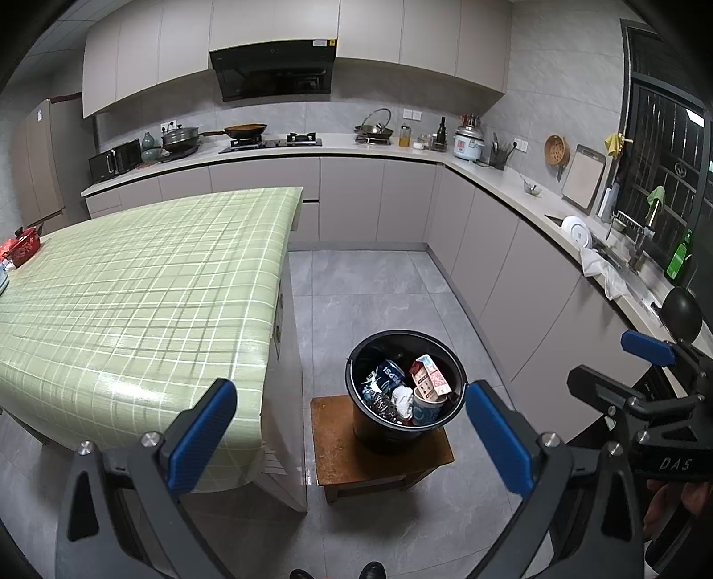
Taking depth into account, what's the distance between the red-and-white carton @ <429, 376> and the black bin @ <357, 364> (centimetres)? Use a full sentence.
As the crow flies, the red-and-white carton @ <429, 376> to the black bin @ <357, 364> is 15.9 cm.
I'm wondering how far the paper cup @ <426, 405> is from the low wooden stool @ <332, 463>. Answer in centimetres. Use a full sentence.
The direct distance between the low wooden stool @ <332, 463> and the paper cup @ <426, 405> works out to 27.1 cm.
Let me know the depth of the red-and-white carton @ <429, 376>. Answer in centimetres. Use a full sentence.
Looking through the camera, the red-and-white carton @ <429, 376> is about 55.5 cm away.
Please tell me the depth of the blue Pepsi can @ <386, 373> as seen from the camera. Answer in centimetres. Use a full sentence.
The blue Pepsi can @ <386, 373> appears at a camera distance of 58.6 cm.
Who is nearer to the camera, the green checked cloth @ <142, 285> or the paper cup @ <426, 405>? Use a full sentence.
For the green checked cloth @ <142, 285> versus the paper cup @ <426, 405>, closer to the camera is the green checked cloth.
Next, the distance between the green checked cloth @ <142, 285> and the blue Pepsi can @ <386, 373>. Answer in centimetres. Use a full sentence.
The segment joining the green checked cloth @ <142, 285> and the blue Pepsi can @ <386, 373> has a length of 51.7 cm.
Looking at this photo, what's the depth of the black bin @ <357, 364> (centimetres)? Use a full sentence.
The black bin @ <357, 364> is at a depth of 55.0 cm.
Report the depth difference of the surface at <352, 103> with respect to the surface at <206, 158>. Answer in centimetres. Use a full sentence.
Compared with the surface at <206, 158>, the surface at <352, 103> is farther from the lens by 31.6 cm.
